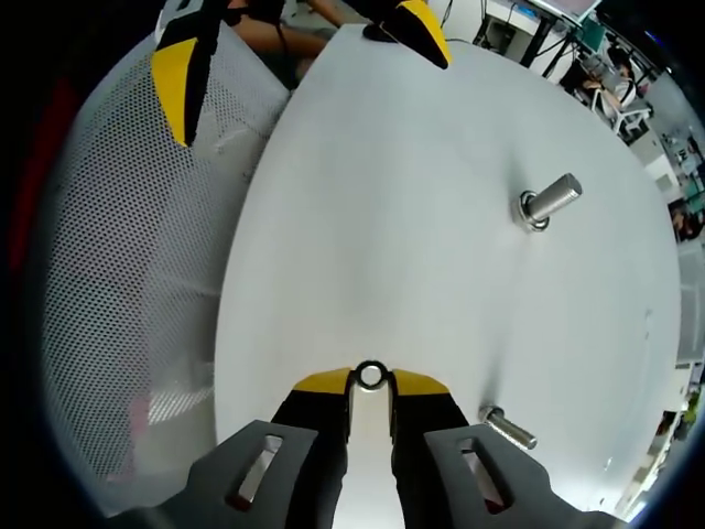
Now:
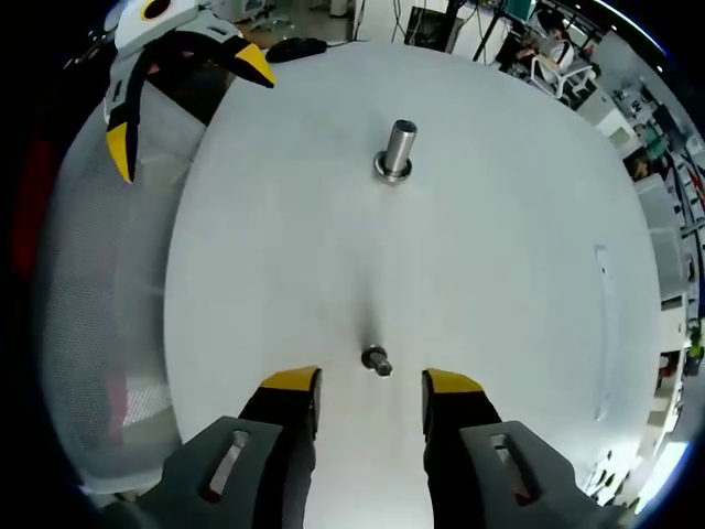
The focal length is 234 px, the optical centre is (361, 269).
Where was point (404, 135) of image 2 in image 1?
[571, 192]
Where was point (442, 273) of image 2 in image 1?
[551, 335]
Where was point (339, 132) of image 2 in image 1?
[470, 148]
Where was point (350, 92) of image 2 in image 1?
[471, 100]
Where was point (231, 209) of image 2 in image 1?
[336, 215]
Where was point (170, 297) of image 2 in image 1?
[228, 316]
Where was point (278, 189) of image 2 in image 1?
[403, 202]
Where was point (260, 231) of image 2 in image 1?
[379, 257]
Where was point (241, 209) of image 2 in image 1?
[351, 219]
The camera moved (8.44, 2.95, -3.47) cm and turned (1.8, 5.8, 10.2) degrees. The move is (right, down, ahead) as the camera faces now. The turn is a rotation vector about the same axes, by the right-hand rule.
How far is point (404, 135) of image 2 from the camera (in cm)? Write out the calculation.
Same point in image 1: (571, 192)
Lens distortion: too large to triangulate
Depth by eye ≈ 15.1 cm
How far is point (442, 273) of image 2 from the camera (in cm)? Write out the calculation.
Same point in image 1: (551, 335)
Lens distortion: too large to triangulate
Depth by eye ≈ 19.4 cm
